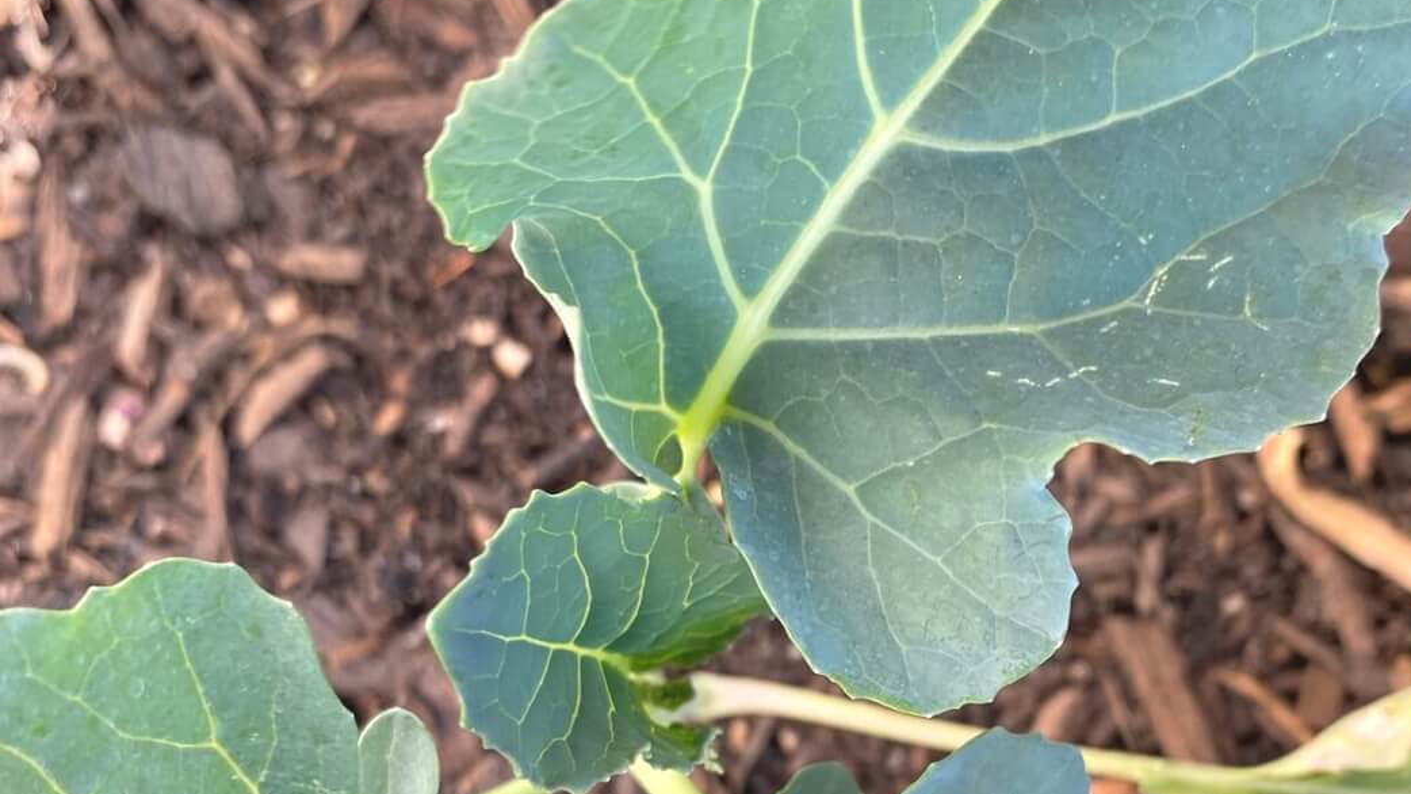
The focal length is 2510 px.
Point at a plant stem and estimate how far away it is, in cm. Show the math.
Pixel: (870, 722)
Edges: (696, 691), (1165, 770)
Size in the image = √((1165 - 696)² + (770 - 691)²) = 476 px
True size ≈ 6.8 cm
Distance = focal length × true size / size in the image = 2510 × 6.8 / 476 = 35.9 cm
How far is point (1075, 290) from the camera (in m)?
0.277
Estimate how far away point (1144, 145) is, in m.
0.271
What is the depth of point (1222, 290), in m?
0.273
